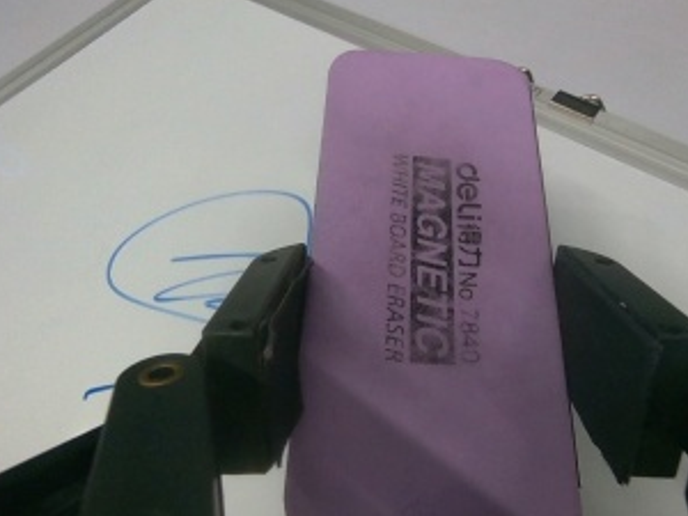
Q: Could you check if point (345, 106) is closer to the camera than 7 cm?
A: No.
Q: What's the z-distance of point (533, 503) from the camera?
A: Close to 7.6 cm.
Q: Where along the depth axis is point (631, 10), counting from the camera?
A: Estimated at 22.8 cm.
Q: Point (333, 329) is how far from the camera?
A: Roughly 9.1 cm from the viewpoint.
